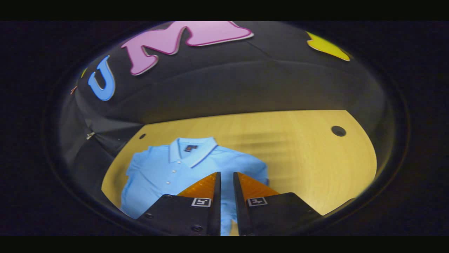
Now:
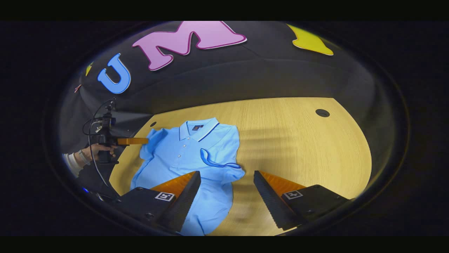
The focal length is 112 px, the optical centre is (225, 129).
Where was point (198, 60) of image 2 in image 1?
[190, 61]
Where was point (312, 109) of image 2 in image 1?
[324, 124]
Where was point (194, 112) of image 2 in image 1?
[189, 126]
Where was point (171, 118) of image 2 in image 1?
[162, 131]
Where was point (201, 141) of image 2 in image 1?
[194, 168]
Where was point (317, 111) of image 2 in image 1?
[331, 126]
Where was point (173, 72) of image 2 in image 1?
[161, 76]
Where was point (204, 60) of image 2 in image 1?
[198, 62]
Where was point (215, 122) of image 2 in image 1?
[213, 144]
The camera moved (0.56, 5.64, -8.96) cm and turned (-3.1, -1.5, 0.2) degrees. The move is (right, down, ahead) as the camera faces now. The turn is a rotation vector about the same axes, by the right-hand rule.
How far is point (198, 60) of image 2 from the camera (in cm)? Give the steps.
Same point in image 1: (190, 61)
Lens distortion: too large to triangulate
Estimated depth ≈ 35.2 cm
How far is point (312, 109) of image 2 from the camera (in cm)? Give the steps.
Same point in image 1: (324, 124)
Lens distortion: too large to triangulate
Estimated depth ≈ 35.9 cm
